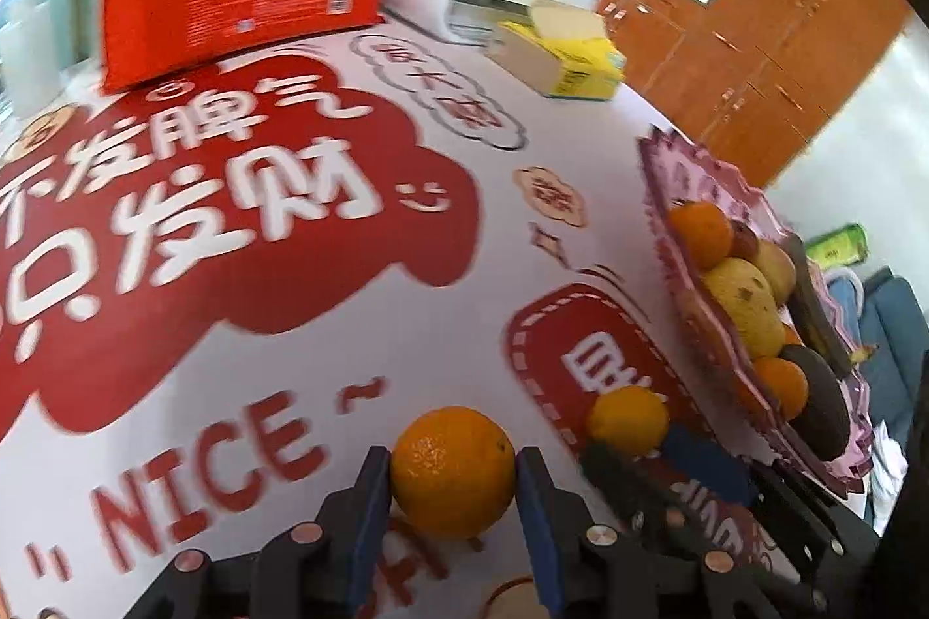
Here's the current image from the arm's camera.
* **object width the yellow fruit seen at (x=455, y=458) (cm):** 3.6
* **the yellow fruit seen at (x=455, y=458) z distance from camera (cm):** 10.7
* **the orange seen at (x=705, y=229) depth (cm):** 17.7
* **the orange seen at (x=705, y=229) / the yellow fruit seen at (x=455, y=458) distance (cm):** 18.3
